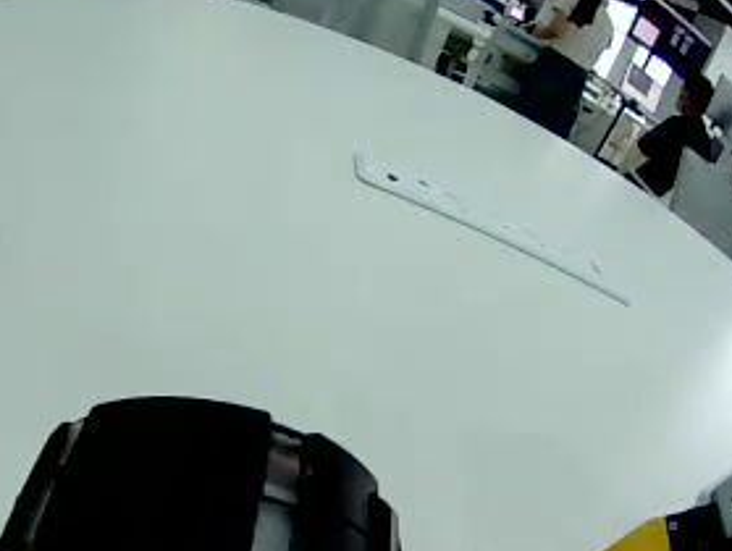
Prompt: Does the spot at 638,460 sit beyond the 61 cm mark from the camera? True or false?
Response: false

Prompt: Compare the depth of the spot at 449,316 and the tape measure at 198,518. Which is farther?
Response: the spot at 449,316

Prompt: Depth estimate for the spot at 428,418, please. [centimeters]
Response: 25 cm

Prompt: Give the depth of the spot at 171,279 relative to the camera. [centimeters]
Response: 24 cm

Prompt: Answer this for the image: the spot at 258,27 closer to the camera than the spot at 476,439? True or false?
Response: false

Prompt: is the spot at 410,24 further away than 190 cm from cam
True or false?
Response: false

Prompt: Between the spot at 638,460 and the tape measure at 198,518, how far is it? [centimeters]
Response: 31 cm

